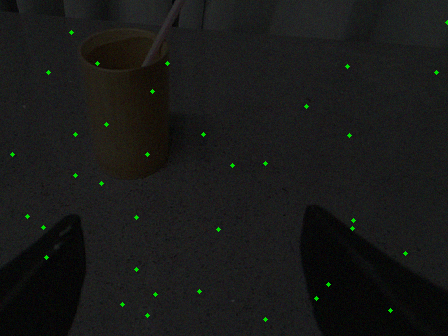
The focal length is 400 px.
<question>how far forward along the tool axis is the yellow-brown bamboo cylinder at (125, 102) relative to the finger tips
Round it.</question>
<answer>0.24 m from the fingertips.</answer>
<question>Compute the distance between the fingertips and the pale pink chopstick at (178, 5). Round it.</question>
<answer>0.28 m in a straight line.</answer>
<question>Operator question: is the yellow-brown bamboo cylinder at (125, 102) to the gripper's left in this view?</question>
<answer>yep</answer>
